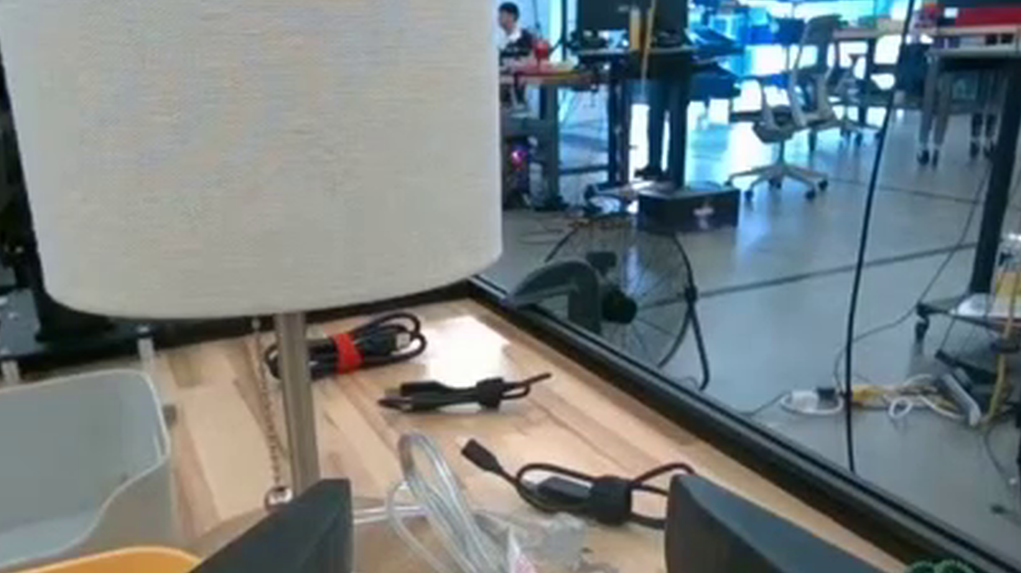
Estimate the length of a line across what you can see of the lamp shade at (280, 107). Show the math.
Physical size ≈ 13.8 cm
Opposite edges: (17, 113), (496, 103)
Size in the image = √((496 - 17)² + (113 - 103)²) = 479 px
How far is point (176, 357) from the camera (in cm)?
70.3
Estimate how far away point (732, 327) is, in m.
3.17
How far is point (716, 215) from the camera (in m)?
4.71
